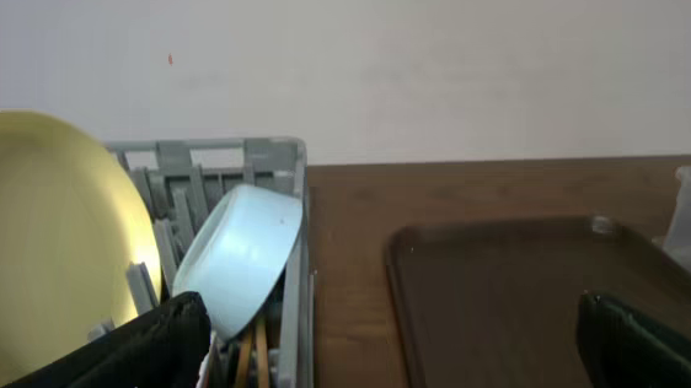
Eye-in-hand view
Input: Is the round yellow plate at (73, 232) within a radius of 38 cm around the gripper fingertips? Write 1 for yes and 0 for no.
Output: 1
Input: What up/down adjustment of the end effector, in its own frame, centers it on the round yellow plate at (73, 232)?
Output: 9.7 cm down
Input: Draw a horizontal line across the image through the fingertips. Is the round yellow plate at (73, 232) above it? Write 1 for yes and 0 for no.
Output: 1
